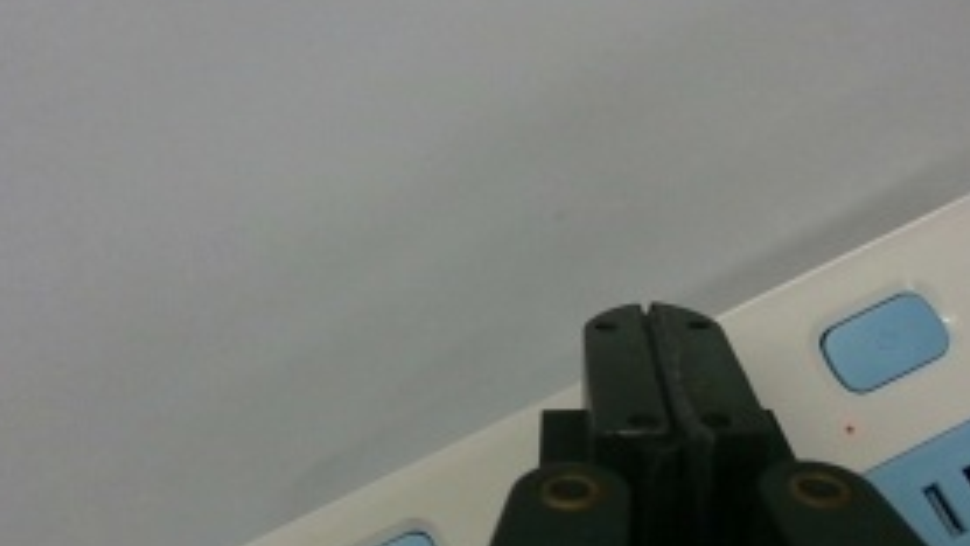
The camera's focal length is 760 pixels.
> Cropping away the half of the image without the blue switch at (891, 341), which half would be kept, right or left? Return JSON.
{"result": "right"}
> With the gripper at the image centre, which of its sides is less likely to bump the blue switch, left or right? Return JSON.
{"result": "left"}
